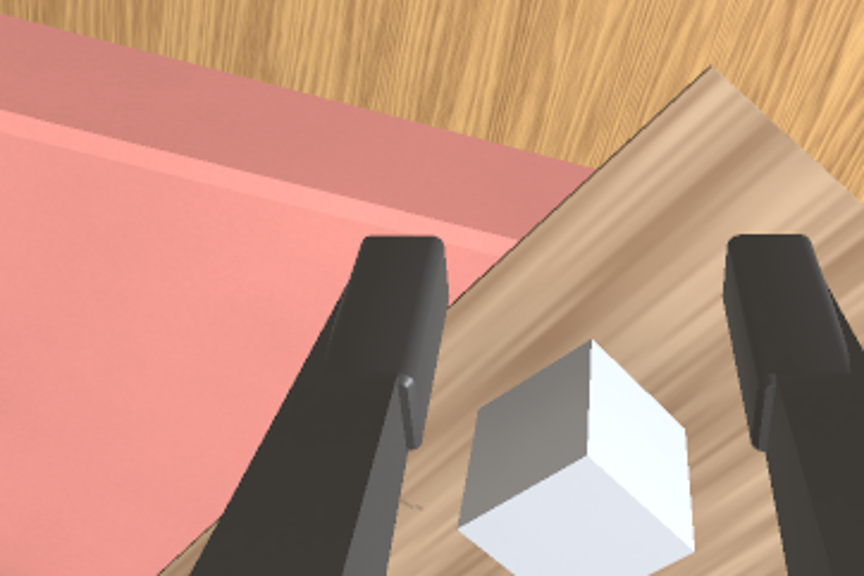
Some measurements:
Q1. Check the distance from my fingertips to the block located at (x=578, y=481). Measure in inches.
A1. Approximately 1.6in.

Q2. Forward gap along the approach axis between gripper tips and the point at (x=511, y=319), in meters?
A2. Approximately 0.033m.

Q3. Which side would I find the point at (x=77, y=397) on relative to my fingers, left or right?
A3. Left.

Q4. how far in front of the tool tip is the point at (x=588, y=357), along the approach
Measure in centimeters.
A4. Approximately 2.9cm.

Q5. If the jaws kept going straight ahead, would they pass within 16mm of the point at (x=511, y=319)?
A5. No.

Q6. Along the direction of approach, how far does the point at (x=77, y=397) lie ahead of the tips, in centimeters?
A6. Approximately 3.6cm.

